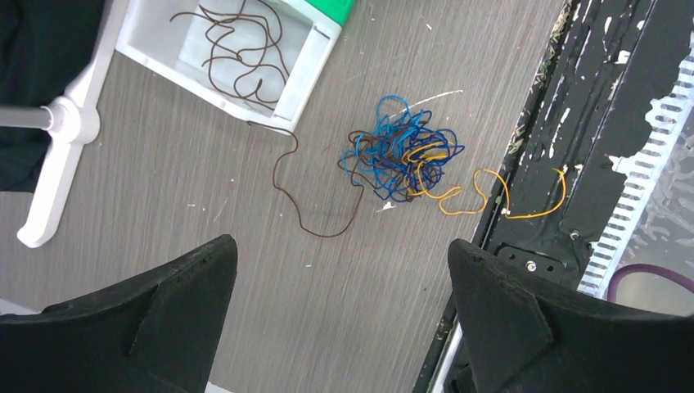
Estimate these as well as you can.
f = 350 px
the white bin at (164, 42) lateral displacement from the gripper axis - Left by 19.1 cm.
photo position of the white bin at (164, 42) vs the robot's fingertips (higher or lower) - Higher.
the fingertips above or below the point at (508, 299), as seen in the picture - Above.
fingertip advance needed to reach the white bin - 28.4 cm.
